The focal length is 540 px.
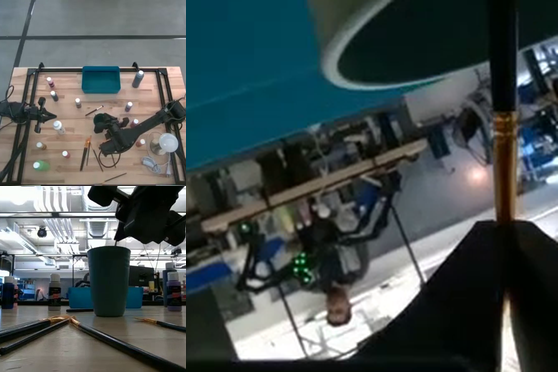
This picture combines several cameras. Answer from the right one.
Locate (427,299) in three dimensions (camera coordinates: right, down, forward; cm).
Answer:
(0.8, 1.5, 7.3)

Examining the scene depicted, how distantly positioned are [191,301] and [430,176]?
71.70 inches

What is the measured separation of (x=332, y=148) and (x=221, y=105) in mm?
2707

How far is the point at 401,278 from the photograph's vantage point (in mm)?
3967

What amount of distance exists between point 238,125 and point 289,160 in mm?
2642

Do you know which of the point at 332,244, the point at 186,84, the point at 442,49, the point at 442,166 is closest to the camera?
the point at 442,49

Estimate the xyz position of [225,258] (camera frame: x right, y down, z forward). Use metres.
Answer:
(-0.819, 0.407, 3.298)

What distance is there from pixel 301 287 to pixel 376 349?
11.685 ft

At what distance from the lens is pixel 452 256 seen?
8.8 cm

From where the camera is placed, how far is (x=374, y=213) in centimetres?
345.1

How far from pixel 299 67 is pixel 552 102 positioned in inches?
136.30

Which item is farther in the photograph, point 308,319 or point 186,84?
point 308,319

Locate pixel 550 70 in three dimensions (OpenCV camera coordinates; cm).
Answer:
(118.5, -76.9, 345.6)

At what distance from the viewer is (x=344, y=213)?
3.433 m

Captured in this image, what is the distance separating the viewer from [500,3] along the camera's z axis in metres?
0.092

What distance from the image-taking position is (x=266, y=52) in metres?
0.292

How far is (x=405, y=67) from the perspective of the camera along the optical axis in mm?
146

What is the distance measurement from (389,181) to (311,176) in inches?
23.26

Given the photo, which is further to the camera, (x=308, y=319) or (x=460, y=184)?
(x=460, y=184)

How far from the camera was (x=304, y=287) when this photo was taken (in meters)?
3.547

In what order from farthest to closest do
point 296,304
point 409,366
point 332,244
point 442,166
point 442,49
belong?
point 442,166
point 296,304
point 332,244
point 442,49
point 409,366

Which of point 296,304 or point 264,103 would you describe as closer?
point 264,103

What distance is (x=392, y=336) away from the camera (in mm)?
65
